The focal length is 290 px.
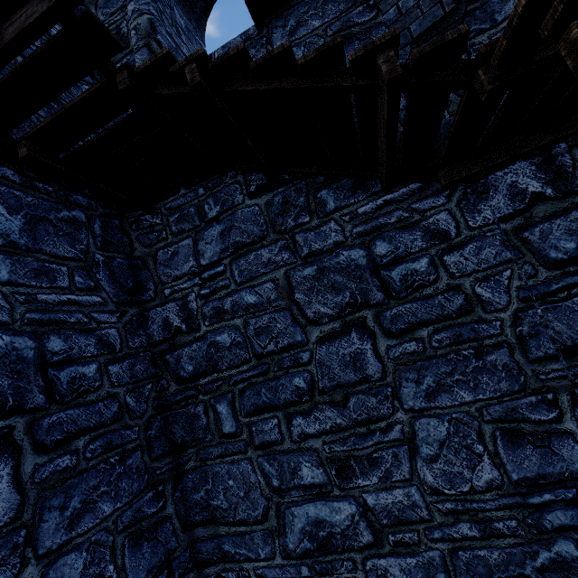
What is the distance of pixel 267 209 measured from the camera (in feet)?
13.0

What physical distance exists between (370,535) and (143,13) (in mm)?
7995

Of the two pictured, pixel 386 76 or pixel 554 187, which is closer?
pixel 386 76

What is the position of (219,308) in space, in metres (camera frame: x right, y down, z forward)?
(-0.97, 0.27, 4.04)

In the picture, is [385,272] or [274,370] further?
[274,370]

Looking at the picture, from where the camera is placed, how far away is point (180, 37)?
216 inches

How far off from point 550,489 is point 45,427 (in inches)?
194

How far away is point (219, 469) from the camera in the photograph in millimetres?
3840

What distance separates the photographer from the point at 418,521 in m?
3.09

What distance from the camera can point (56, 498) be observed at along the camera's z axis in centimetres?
270

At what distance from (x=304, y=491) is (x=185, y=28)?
8.60 m

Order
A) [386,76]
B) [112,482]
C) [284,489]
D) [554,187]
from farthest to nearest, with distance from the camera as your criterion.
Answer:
1. [284,489]
2. [112,482]
3. [554,187]
4. [386,76]

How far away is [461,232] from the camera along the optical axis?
3203 millimetres

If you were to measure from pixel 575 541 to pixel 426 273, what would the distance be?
283cm

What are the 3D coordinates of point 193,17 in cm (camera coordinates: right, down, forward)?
(-222, -632, 673)

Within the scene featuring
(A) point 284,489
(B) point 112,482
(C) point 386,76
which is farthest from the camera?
(A) point 284,489

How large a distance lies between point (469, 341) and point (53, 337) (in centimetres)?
450

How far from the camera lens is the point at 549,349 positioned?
113 inches

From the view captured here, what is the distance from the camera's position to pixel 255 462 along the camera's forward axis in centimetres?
370

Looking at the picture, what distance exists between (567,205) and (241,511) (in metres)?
5.10

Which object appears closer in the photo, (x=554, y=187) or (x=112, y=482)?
(x=554, y=187)

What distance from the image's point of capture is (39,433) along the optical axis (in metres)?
2.74

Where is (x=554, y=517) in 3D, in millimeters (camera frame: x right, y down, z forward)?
(2528, 2175, 2756)
